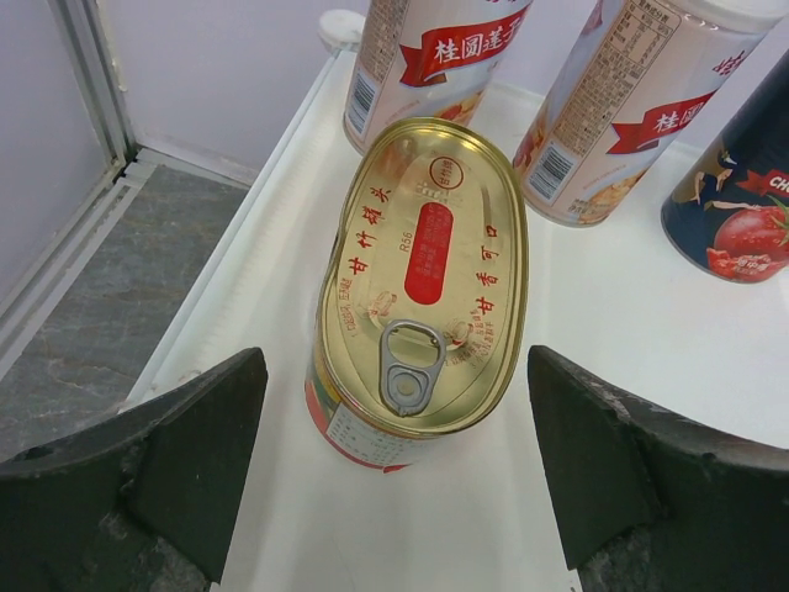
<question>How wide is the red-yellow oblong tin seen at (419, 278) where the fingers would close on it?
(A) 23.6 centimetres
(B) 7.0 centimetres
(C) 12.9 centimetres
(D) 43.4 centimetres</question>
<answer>(B)</answer>
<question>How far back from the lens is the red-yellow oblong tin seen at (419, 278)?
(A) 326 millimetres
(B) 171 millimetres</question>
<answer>(B)</answer>
